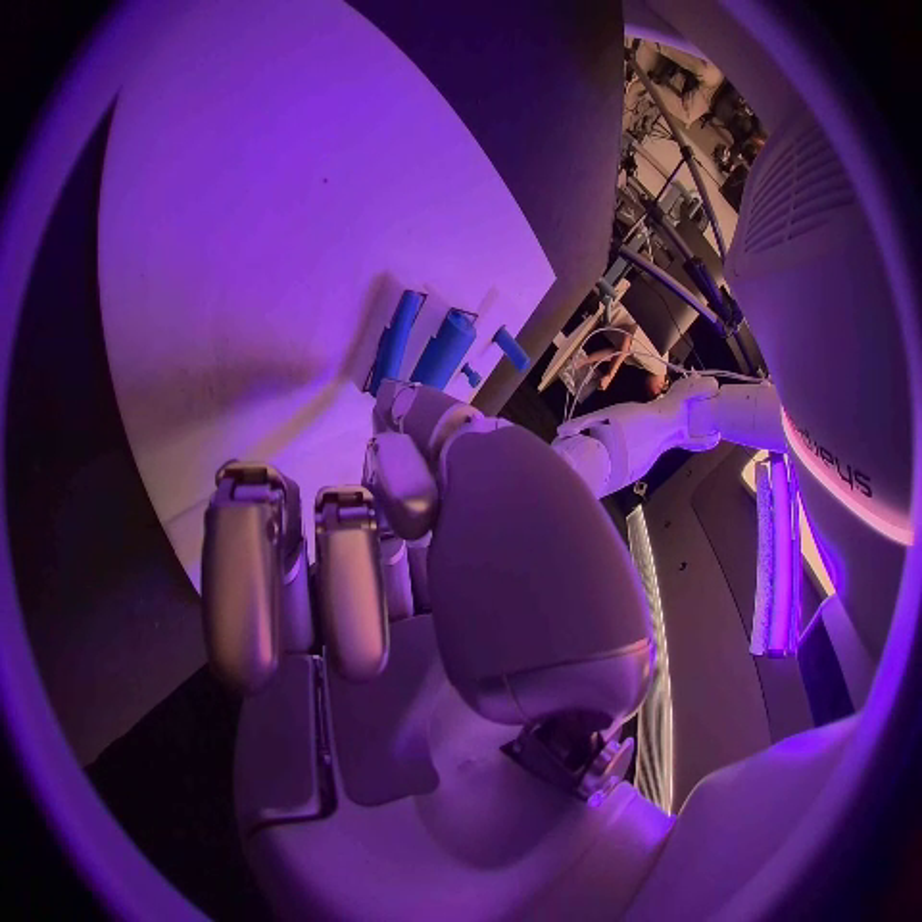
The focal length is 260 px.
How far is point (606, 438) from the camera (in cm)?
36.0
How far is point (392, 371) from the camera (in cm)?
13.0
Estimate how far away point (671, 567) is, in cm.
179.9
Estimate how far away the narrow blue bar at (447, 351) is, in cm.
15.9
